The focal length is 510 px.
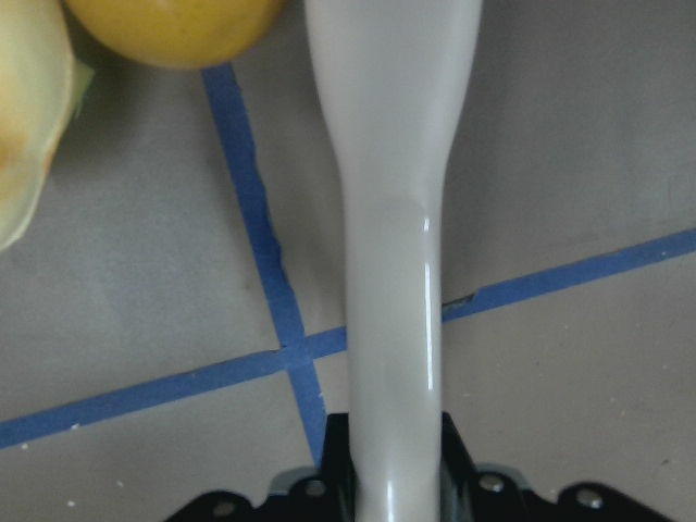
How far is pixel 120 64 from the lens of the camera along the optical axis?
0.145 metres

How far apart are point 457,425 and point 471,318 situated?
0.048m

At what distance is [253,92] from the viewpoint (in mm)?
155

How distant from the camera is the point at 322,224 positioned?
17.1 centimetres

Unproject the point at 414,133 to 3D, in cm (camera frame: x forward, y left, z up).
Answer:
(11.3, -1.4, 2.9)

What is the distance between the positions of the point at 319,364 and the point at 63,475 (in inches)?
3.93

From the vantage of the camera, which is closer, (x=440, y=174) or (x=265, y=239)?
(x=440, y=174)

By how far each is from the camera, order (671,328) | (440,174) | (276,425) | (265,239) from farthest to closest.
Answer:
1. (671,328)
2. (276,425)
3. (265,239)
4. (440,174)

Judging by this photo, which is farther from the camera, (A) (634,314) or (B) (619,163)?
(A) (634,314)

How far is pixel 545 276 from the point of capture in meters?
0.194

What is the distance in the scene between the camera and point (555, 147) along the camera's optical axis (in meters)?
0.179

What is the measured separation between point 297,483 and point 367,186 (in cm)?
6.9

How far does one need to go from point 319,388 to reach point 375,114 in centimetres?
11.4

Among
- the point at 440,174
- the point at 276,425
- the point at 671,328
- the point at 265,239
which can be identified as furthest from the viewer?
the point at 671,328

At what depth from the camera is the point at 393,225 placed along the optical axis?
116 mm

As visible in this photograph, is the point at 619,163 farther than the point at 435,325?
Yes

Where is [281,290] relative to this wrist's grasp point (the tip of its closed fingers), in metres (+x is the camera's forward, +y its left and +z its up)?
(0.016, 0.036, 0.047)

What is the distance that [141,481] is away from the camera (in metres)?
0.188

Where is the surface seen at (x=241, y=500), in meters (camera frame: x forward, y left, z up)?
(0.108, 0.023, -0.051)

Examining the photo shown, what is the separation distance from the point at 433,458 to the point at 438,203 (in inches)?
2.45

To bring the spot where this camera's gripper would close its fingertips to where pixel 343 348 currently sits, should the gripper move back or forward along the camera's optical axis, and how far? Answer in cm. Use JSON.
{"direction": "forward", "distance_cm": 2.7}

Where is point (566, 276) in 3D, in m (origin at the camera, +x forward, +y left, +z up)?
(0.196, -0.084, -0.006)

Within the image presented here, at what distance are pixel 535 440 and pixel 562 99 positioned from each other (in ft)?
0.462

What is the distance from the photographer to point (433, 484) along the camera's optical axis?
125 millimetres

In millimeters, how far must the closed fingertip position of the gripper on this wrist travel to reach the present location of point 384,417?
44

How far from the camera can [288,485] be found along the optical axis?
11.4cm

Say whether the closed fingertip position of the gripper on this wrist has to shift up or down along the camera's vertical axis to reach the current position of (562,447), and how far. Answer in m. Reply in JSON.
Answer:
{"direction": "down", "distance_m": 0.025}
